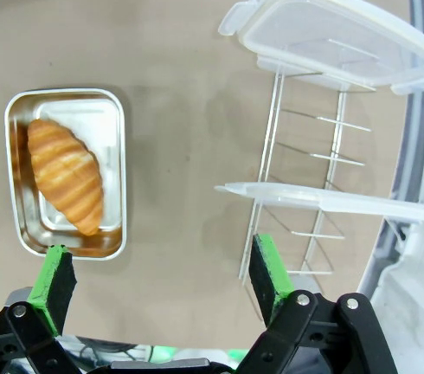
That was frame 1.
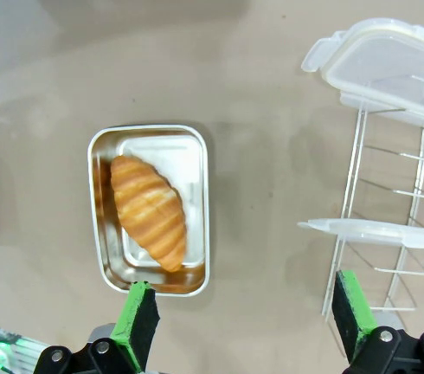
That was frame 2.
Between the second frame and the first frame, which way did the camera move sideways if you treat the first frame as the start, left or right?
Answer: left
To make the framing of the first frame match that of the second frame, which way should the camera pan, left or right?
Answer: left
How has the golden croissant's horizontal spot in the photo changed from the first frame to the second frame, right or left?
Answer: right
